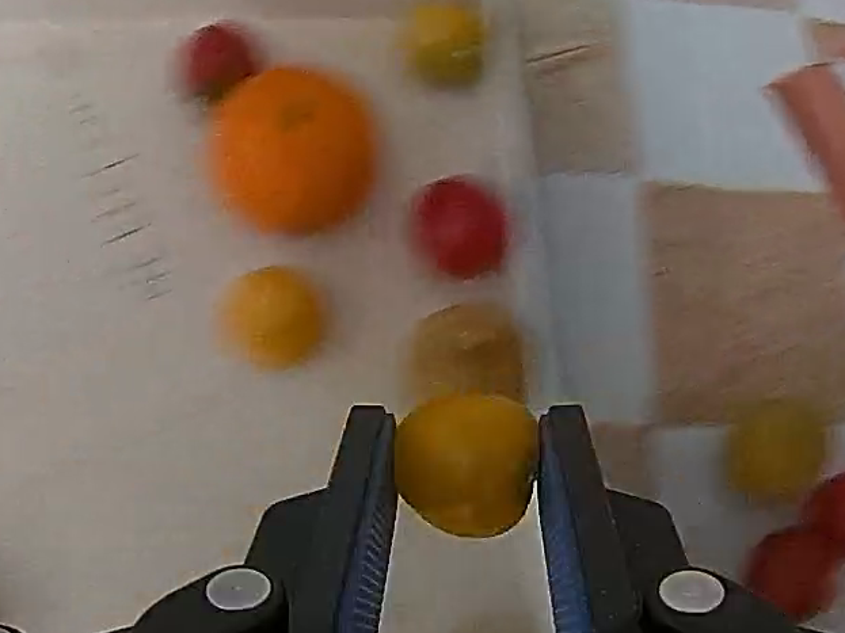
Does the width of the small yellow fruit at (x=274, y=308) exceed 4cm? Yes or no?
no

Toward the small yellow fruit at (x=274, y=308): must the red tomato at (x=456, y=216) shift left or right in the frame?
left

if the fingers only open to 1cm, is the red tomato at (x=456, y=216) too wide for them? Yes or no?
yes

